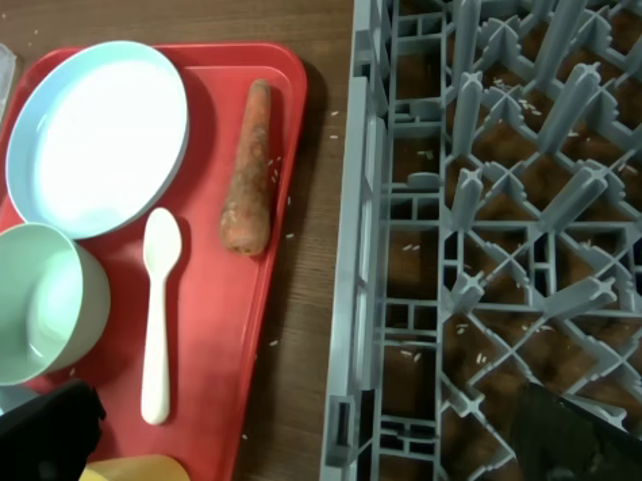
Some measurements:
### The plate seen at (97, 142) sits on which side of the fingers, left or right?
left

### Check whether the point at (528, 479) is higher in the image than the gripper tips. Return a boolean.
false

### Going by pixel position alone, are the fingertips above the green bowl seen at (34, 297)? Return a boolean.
false

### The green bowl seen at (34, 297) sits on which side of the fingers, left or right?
left

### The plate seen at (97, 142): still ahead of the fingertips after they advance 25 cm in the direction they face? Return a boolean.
true

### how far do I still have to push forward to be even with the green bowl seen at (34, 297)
24.3 cm

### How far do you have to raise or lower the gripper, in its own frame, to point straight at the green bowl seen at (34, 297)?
12.6 cm down

